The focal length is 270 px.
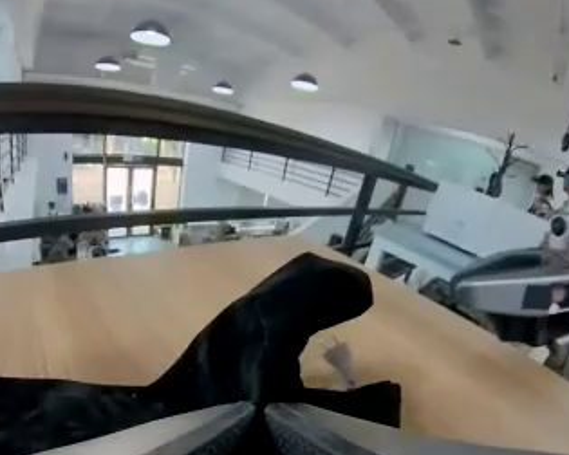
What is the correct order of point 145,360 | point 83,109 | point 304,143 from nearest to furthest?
point 145,360 < point 83,109 < point 304,143

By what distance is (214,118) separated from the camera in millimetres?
528

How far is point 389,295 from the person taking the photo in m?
0.502

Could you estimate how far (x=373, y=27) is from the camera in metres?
4.581

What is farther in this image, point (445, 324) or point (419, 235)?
point (419, 235)

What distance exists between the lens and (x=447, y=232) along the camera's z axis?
1161mm

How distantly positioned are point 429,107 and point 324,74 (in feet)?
7.674

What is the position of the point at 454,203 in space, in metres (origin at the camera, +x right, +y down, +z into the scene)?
(0.757, -0.124, 1.152)

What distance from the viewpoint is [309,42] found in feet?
17.531

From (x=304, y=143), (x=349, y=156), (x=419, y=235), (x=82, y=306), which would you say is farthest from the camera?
(x=419, y=235)

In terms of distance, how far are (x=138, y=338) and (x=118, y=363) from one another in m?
0.040

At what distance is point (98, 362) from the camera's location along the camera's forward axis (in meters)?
0.196

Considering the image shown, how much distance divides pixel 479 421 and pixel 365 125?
620.7 centimetres

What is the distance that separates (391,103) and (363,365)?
607.1 cm

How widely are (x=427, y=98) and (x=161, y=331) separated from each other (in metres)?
6.037

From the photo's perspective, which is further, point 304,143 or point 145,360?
point 304,143

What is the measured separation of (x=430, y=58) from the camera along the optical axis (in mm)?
4612

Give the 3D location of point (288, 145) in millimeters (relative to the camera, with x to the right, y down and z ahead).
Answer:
(11, -212, 706)

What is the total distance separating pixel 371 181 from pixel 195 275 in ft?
3.236

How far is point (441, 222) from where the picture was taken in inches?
46.53

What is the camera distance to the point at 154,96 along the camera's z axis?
17.39 inches

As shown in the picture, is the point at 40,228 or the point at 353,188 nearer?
the point at 40,228

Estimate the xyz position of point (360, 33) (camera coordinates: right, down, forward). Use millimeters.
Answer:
(1510, -3777, 4836)
